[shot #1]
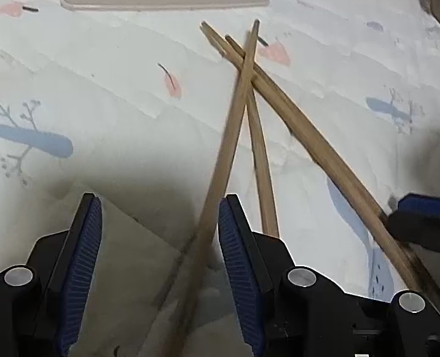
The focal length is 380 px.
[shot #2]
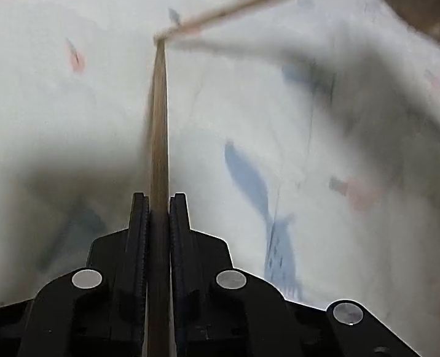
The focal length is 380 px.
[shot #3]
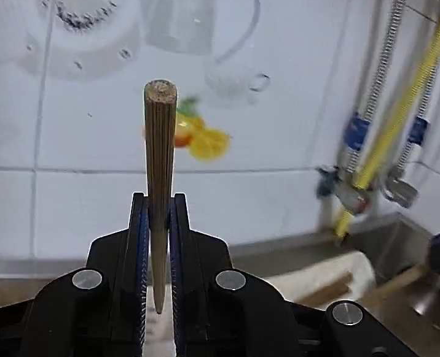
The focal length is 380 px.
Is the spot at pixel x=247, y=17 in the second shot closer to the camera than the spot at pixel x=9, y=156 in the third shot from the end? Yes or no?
no
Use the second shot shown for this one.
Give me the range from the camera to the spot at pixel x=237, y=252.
~18.5 centimetres
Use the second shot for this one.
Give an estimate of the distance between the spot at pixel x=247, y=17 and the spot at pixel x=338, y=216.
~19.4 centimetres
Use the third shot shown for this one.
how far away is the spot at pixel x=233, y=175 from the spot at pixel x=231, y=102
~9.0 centimetres
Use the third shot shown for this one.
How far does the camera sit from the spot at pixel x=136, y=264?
~9.5 centimetres
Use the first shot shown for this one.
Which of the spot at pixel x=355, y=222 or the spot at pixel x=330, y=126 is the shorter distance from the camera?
the spot at pixel x=355, y=222
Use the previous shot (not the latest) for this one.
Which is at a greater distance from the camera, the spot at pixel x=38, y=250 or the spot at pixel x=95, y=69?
the spot at pixel x=95, y=69
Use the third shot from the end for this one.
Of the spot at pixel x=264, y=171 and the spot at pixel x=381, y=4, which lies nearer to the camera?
the spot at pixel x=264, y=171
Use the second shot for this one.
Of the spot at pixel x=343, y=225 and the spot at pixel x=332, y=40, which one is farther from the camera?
the spot at pixel x=332, y=40
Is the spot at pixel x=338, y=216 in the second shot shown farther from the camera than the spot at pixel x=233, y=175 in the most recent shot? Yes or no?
no
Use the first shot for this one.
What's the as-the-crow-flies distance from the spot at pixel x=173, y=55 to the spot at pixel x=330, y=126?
~11.9 centimetres
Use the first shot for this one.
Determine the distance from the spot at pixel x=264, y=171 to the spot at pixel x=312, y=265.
~5.8 centimetres
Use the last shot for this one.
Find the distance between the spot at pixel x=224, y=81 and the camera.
~36.9 centimetres
